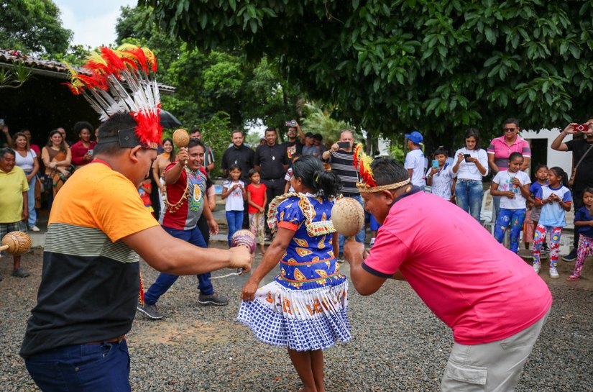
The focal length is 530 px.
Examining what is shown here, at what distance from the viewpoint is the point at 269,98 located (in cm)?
2481

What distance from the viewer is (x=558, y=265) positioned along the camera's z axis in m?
8.00

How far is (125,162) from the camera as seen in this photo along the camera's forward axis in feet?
7.91

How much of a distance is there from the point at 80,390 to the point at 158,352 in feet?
8.47

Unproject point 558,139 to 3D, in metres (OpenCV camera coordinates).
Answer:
(3.80, -0.83, 7.67)

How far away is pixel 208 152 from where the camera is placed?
10.5m

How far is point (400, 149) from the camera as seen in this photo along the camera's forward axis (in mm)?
23109

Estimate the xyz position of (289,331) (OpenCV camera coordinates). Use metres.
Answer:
(-0.05, 0.94, 3.67)

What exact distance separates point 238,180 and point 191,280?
229cm

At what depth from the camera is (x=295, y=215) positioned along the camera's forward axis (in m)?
3.78

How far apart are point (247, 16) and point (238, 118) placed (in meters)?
19.6

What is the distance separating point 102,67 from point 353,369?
304 cm

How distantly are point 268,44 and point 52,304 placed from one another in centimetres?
786

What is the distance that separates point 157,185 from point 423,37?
5.38 metres

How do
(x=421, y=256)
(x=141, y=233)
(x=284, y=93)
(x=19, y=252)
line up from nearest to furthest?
(x=141, y=233) → (x=421, y=256) → (x=19, y=252) → (x=284, y=93)

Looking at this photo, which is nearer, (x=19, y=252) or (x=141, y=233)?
(x=141, y=233)

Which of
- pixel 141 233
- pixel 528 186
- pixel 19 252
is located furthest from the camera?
pixel 528 186

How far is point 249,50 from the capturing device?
9.45 metres

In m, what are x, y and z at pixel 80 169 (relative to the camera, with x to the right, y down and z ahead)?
(-0.97, -0.12, 2.38)

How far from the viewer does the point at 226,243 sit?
10016 mm

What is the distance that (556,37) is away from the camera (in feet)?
24.9

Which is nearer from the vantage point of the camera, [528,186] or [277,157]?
[528,186]

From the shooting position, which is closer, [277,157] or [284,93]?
[277,157]
